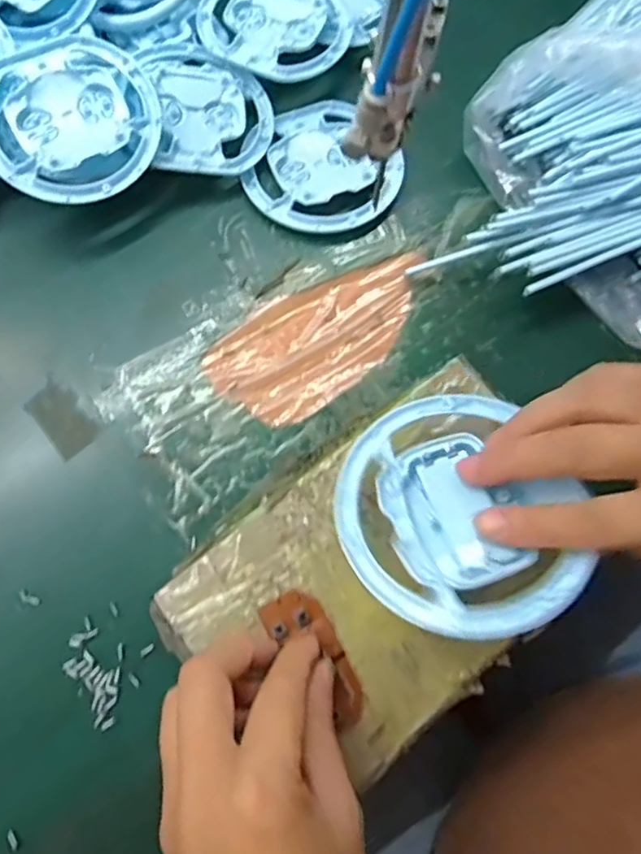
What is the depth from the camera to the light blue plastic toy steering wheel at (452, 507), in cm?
26.9
